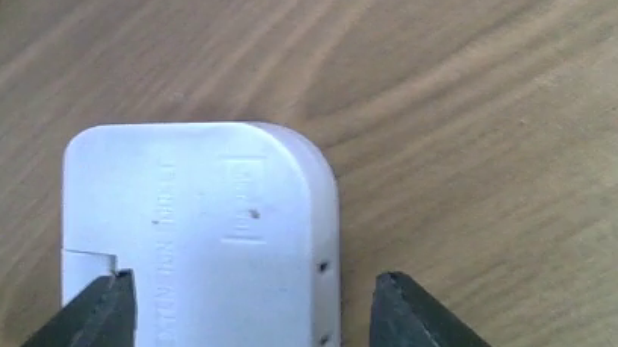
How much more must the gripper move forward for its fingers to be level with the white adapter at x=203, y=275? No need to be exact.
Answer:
The axial distance from the jaws to the white adapter at x=203, y=275 is 1 cm.
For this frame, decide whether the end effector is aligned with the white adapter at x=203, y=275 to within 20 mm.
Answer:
Yes
